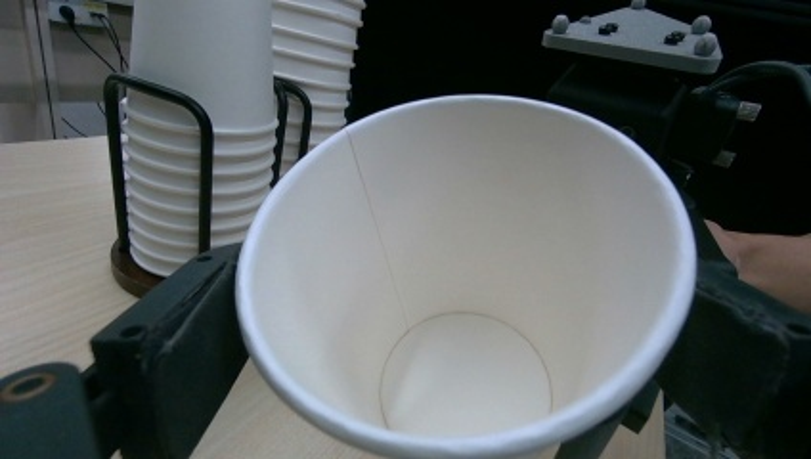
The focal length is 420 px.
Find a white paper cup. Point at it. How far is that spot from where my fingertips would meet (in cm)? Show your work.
Where the fingertips would meet: pixel (440, 257), depth: about 11.4 cm
White paper cup: pixel (463, 301), depth: about 14.1 cm
Ahead = object depth - fingertip depth = 14.1 - 11.4 = 2.7 cm
Right of the fingertips: about 1.0 cm
Down from the fingertips: about 1.7 cm
Distance = sqrt(ahead^2 + right^2 + down^2) = sqrt(2.7^2 + 1.0^2 + 1.7^2) = 3.3 cm
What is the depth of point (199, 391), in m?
0.07
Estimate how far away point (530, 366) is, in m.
0.13
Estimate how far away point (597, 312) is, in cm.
10.2
